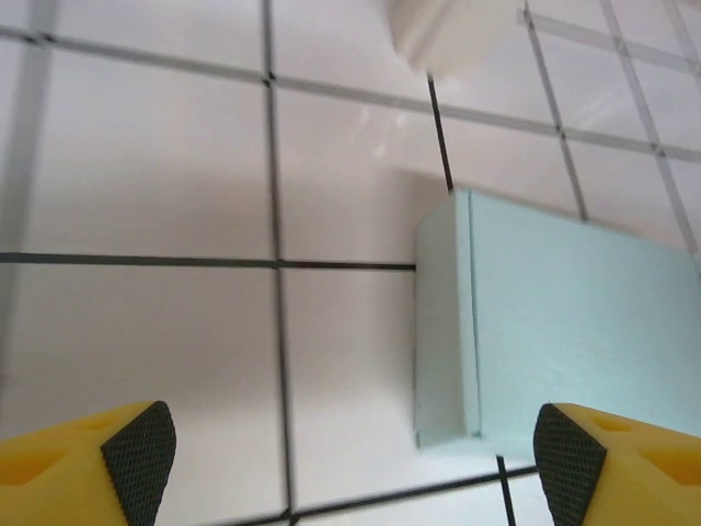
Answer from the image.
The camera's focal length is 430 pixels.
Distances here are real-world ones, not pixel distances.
d(the point at 260,56, the point at 689,156): 34.2 centimetres
the point at 260,56/the point at 94,53 farther from lens: The point at 260,56
the point at 231,63 camera distance: 21.7 centimetres
estimated depth of the point at 597,507: 7.1 centimetres
depth order the point at 471,103 vs the point at 689,156 - farther: The point at 689,156
depth of the point at 169,322: 16.9 centimetres
true distance the point at 231,63 to the point at 471,103: 14.6 centimetres
